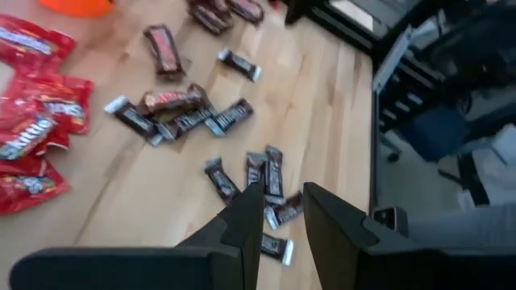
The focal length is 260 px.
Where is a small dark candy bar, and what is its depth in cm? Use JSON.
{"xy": [251, 71], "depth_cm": 45.0}
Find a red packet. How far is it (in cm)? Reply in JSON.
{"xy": [36, 47], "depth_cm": 30.9}
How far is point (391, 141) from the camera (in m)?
1.783
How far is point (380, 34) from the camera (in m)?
0.658
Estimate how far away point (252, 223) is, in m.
0.072
